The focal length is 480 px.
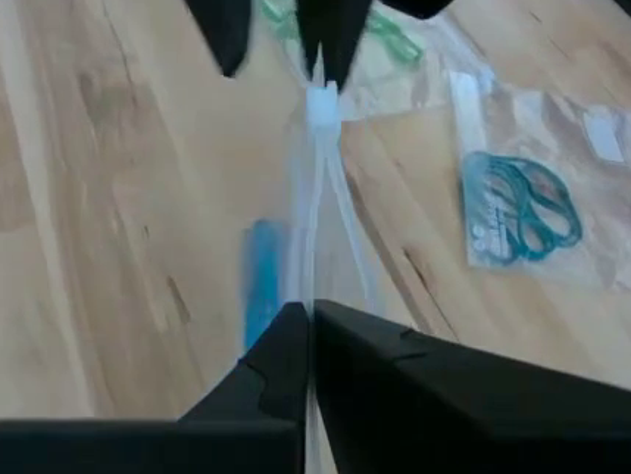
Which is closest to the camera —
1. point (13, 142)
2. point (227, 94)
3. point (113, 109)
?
point (13, 142)

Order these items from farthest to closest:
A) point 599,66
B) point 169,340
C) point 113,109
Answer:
1. point 599,66
2. point 113,109
3. point 169,340

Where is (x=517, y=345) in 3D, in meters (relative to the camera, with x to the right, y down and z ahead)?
(0.112, 0.061, 0.282)

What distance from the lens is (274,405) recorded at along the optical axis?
62 millimetres

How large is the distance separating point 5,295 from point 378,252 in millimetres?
205

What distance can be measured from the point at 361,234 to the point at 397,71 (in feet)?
0.487

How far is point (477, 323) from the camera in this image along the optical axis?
0.924 ft

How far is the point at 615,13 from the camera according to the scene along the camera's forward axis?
1.556ft

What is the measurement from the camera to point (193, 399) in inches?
8.84

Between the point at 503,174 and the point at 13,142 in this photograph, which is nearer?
the point at 13,142

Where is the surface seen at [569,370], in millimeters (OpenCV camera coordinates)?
(141, 74, 282)

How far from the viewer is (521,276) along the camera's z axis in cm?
30.5

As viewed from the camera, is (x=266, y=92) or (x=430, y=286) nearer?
(x=430, y=286)

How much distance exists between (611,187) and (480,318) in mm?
159

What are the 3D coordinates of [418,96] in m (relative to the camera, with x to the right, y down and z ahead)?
(0.074, -0.103, 0.359)

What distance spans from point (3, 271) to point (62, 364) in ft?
0.198

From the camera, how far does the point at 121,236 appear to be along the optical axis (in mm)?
255

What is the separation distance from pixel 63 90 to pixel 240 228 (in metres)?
0.150

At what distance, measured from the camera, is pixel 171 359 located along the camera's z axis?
0.757ft

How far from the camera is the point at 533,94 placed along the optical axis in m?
0.390

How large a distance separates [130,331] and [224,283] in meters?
0.055

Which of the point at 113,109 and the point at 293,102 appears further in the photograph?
the point at 293,102

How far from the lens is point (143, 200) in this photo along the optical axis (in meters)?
0.268
